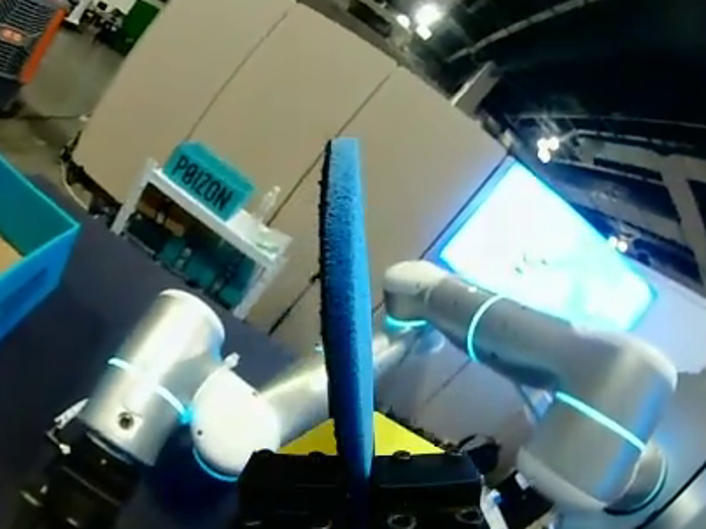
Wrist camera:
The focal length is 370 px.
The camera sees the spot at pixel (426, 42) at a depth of 5.9 metres.
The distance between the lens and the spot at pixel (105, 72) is 3.8 metres.
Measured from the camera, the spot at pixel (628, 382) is 0.3 metres away.
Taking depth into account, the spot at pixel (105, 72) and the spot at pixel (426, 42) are 5.4 metres apart.
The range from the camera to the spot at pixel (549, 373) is 0.4 metres.
